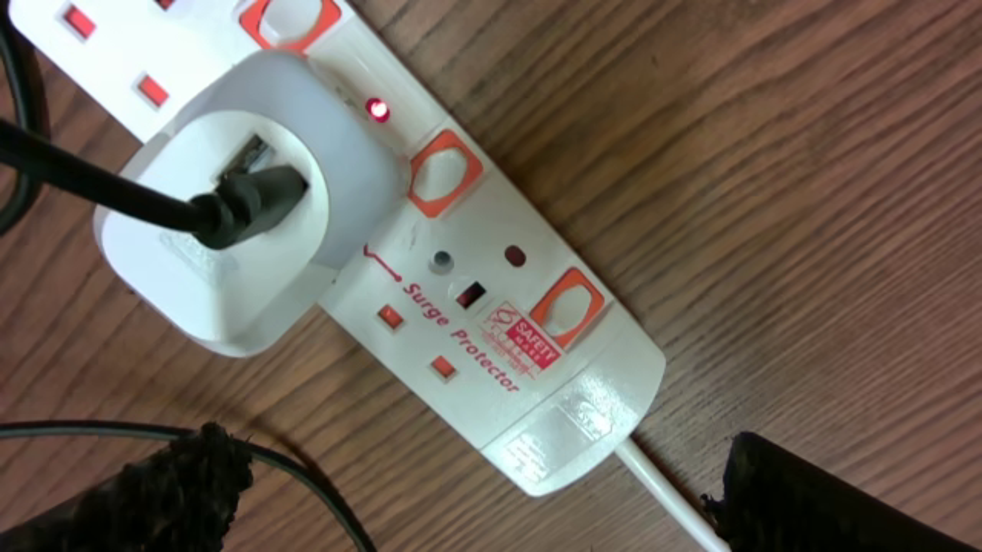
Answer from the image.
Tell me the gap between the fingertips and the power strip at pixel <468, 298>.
0.06 meters.

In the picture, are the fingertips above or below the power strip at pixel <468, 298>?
Below.

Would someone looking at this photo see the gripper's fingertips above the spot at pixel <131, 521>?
Yes.

